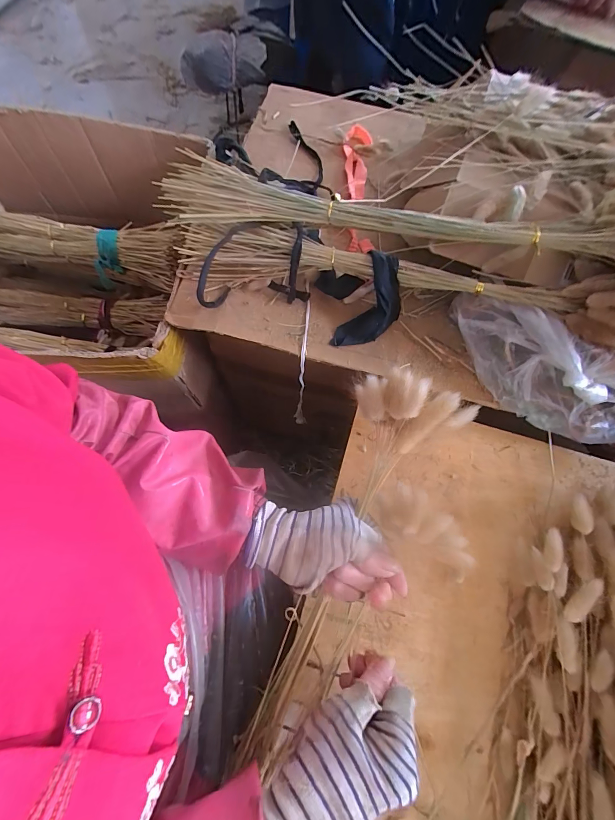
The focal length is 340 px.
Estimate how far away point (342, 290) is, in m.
0.349
